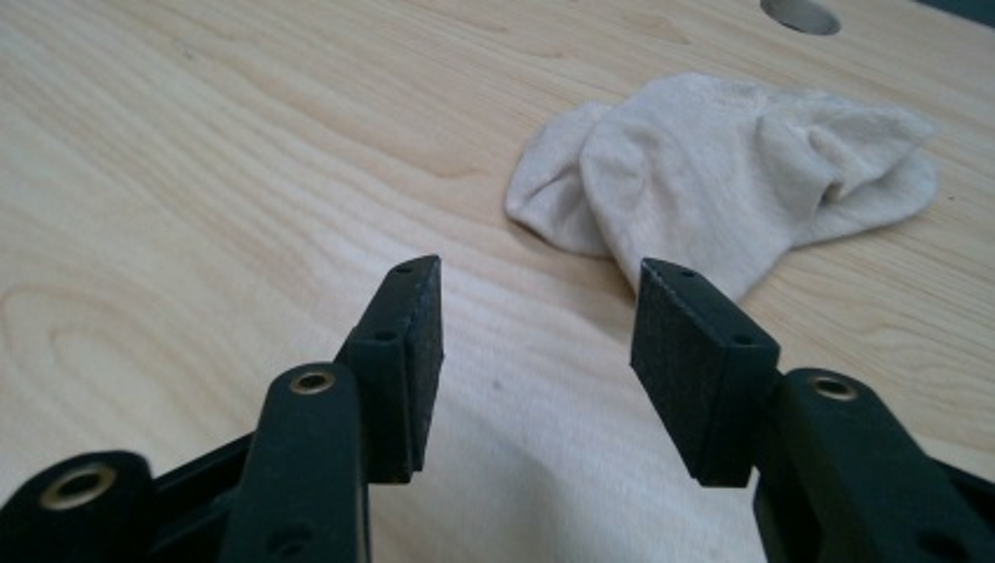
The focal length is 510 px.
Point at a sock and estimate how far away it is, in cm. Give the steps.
Location: (726, 177)
Endpoints: (518, 164), (917, 210)
Size in pixels = √((917 - 518)² + (210 - 164)²) = 402 px
True size ≈ 16.0 cm
Distance from the camera = focal length × true size / size in pixels = 510 × 16.0 / 402 = 20.3 cm
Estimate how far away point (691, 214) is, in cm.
17.1
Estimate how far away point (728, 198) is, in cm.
18.7
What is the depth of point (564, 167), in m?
0.180
